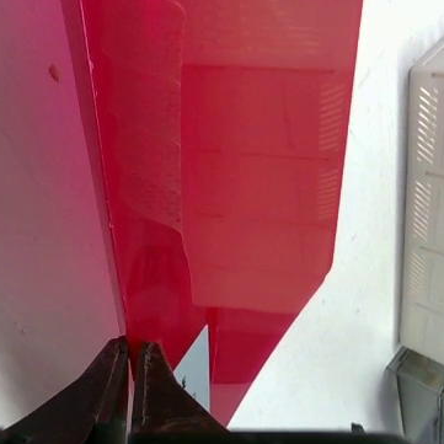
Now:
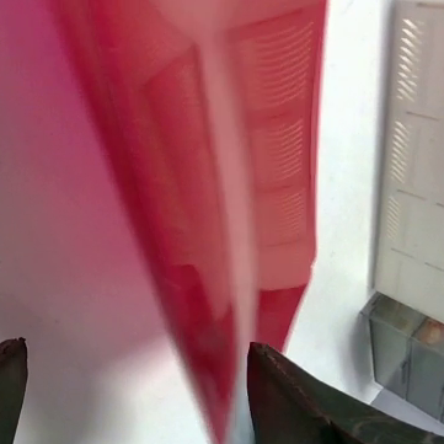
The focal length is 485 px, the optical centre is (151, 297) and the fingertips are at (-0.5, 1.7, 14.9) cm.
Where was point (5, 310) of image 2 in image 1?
[40, 376]
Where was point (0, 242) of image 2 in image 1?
[37, 311]
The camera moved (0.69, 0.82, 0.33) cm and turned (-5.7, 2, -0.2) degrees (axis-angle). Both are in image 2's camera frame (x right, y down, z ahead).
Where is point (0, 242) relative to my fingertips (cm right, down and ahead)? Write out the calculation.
Same point in image 1: (37, 311)
Lens distortion: small
Corrected for the turn = (37, 311) rotated by (5.7, -2, 0.2) degrees = (19, 262)
Disparity in y = 262 − 242 = 20 px
Pixels from centre = 262 − 297 = -35 px
Depth = (focal length × move down − pixels from centre × move ahead) ÷ disparity = (485 × 0.82 − (-35) × 0.33) ÷ 20 = (397.7 − (-11.55)) ÷ 20 = 409.25 ÷ 20 = 20.5 cm
Right of the camera = (x − centre x) × depth ÷ focal length = (0 − 151) × 20.5 ÷ 485 = -6.4 cm
Down from the camera = (y − centre y) × depth ÷ focal length = (242 − 297) × 20.5 ÷ 485 = -2.3 cm
Offset = (right, down, depth) − fingertips = (-6.4, -2.3, 20.5) − (-0.5, 1.7, 14.9) = (-5.9, -4.0, 5.6) cm
Is that point where the fingertips would close? no
